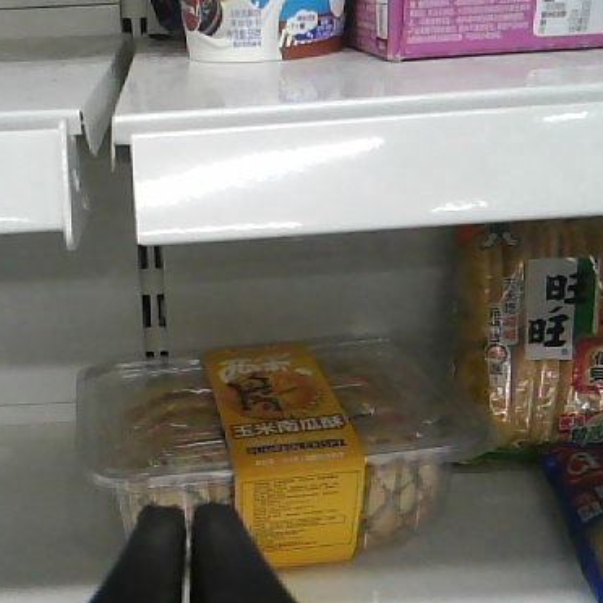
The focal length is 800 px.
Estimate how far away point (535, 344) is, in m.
0.553
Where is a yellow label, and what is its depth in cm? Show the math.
Pixel: (295, 453)
Endpoints: (231, 465), (357, 438)
Span in the image = sqrt((357 - 231)^2 + (465 - 438)^2) = 129 px
Real span: about 7.2 cm
Distance = focal length * real span / span in the image = 800 * 7.2 / 129 = 44.7 cm
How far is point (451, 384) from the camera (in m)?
0.508
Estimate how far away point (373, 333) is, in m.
0.627
